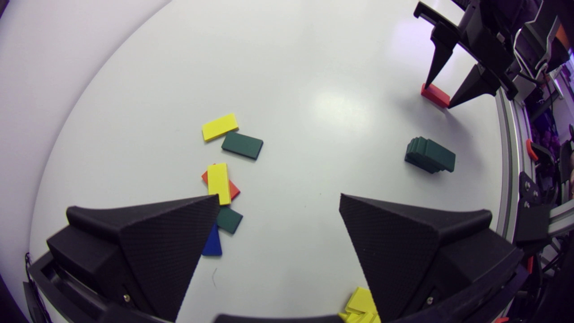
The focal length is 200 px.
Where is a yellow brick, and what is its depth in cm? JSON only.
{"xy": [219, 126], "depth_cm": 22.5}
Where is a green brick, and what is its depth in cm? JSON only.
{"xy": [242, 145], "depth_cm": 21.3}
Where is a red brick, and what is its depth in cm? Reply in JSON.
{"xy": [434, 95], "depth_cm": 20.8}
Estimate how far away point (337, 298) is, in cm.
14.5
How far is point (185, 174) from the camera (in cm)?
21.1
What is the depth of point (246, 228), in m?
0.182
